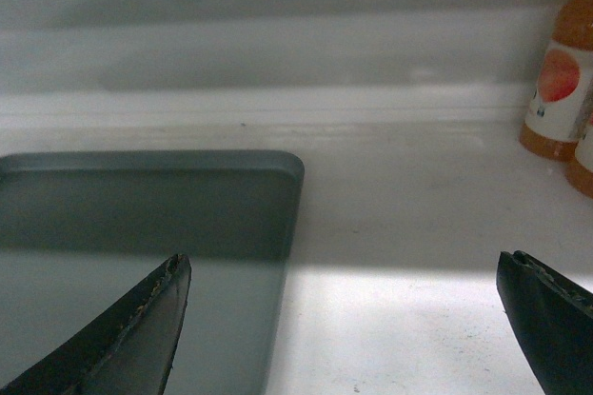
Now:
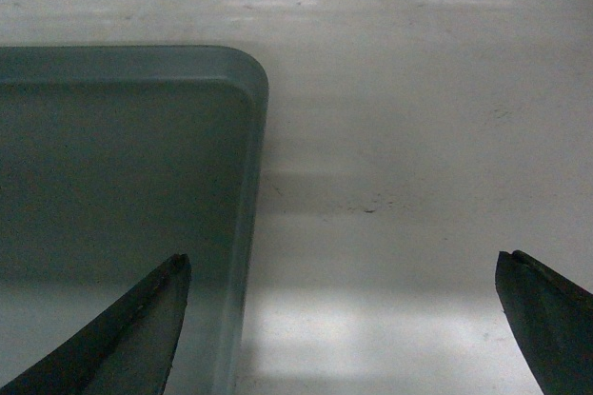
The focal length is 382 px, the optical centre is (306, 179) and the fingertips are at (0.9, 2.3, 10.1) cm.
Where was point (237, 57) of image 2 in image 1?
[288, 157]
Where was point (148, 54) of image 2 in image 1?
[237, 155]
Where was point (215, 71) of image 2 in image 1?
[274, 164]
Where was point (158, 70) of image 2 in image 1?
[240, 163]
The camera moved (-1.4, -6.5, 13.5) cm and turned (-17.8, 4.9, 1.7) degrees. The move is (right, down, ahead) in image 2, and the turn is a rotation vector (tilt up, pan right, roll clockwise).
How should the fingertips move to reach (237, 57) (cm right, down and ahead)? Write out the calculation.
In image 1: (288, 157)
Lens distortion: small
Without the rotation = (288, 157) rotated by (17.8, -4.9, -1.7) degrees = (250, 32)
Parallax in y = 32 - 57 = -25 px
Pixels from centre = 32 - 179 = -147 px
Depth = (focal length * move down - pixels from centre * move ahead) / parallax = (382 * (-6.5) - (-147) * 13.5) / (-25) = (-2483 - (-1984.5)) / (-25) = -498.5 / (-25) = 19.9 cm
Right of the camera = (x - centre x) * depth / focal length = (237 - 306) * 19.9 / 382 = -3.6 cm
Down from the camera = (y - centre y) * depth / focal length = (57 - 179) * 19.9 / 382 = -6.4 cm
Offset = (right, down, depth) - fingertips = (-3.6, -6.4, 19.9) - (0.9, 2.3, 10.1) = (-4.5, -8.7, 9.8) cm
Would the fingertips close on that exact spot? no
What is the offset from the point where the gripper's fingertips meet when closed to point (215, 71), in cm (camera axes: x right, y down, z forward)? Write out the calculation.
In image 1: (274, 164)
Lens distortion: small
Without the rotation = (274, 164) rotated by (17.8, -4.9, -1.7) degrees = (235, 40)
Parallax in y = 40 - 71 = -31 px
Pixels from centre = 40 - 179 = -139 px
Depth = (focal length * move down - pixels from centre * move ahead) / parallax = (382 * (-6.5) - (-139) * 13.5) / (-31) = (-2483 - (-1876.5)) / (-31) = -606.5 / (-31) = 19.6 cm
Right of the camera = (x - centre x) * depth / focal length = (215 - 306) * 19.6 / 382 = -4.7 cm
Down from the camera = (y - centre y) * depth / focal length = (71 - 179) * 19.6 / 382 = -5.5 cm
Offset = (right, down, depth) - fingertips = (-4.7, -5.5, 19.6) - (0.9, 2.3, 10.1) = (-5.6, -7.8, 9.5) cm
Would the fingertips close on that exact spot? no
